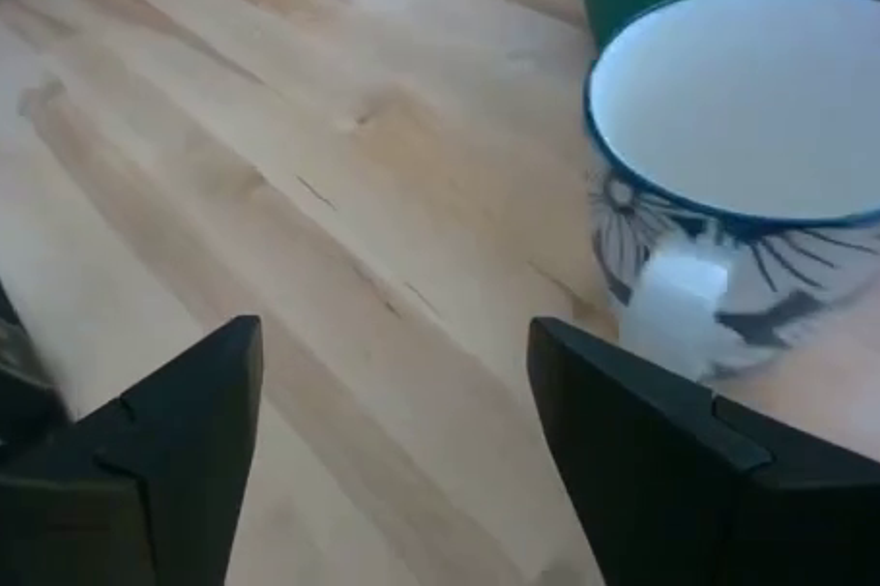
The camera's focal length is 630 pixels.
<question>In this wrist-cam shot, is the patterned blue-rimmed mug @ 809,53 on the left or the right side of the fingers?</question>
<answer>Right</answer>
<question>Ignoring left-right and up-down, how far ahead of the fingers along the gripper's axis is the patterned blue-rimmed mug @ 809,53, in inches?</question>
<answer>About 2.1 in</answer>
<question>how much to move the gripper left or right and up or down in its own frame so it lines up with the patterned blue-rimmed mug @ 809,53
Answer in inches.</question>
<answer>Right 3.7 in, up 1.8 in</answer>
